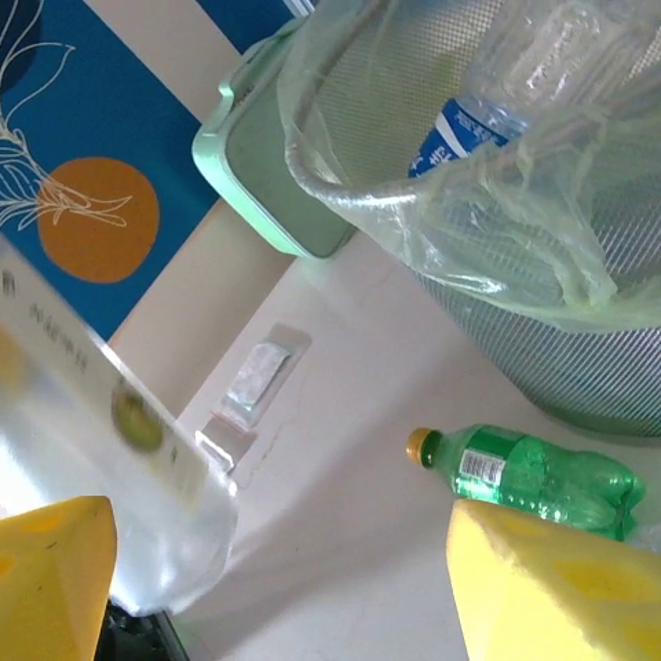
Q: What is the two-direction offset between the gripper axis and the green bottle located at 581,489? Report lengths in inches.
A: Shift 7 in right and 6 in down.
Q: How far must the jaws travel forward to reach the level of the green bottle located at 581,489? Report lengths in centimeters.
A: Roughly 18 cm ahead of the tips.
